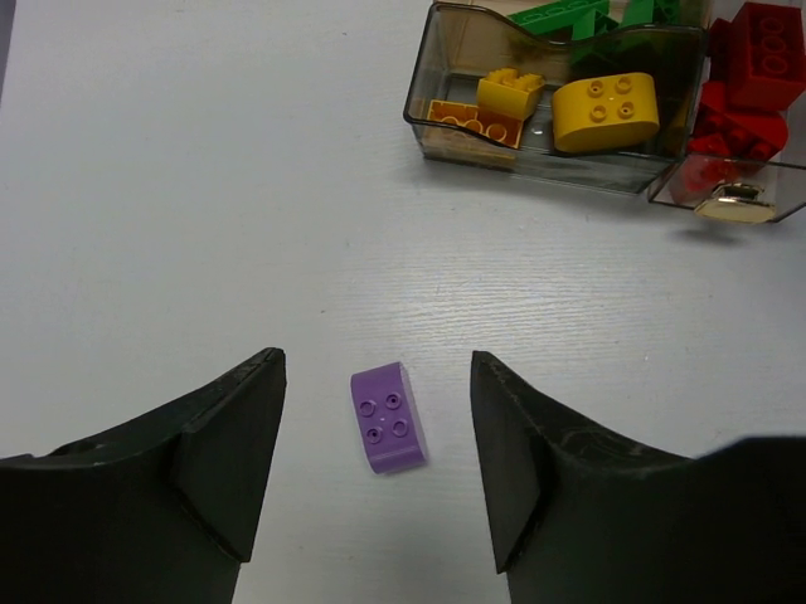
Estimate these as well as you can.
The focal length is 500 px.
1. Would a rightward motion of the gripper carry it toward the small brass latch? (yes/no)
yes
2. I'm trying to figure out which is farther from the gripper's fingertips, the green brick @ <542, 24> or the purple lego @ <393, 439>. Which is it?
the green brick
3. Does pushing the gripper 24 cm ahead make its fingertips undershoot the small brass latch? (yes/no)
no
